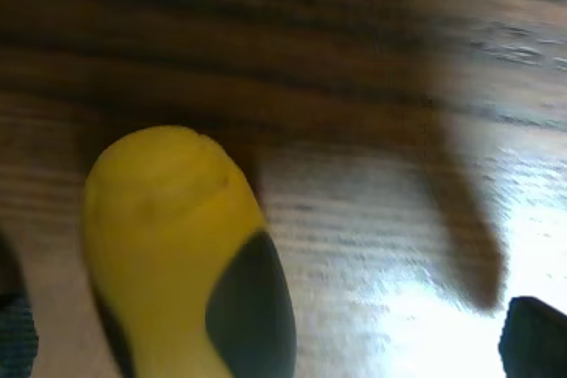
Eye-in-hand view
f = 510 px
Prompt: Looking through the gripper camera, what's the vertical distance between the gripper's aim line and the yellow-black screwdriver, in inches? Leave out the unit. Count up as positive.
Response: 1.0

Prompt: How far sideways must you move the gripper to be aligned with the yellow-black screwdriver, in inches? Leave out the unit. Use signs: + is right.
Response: -0.4

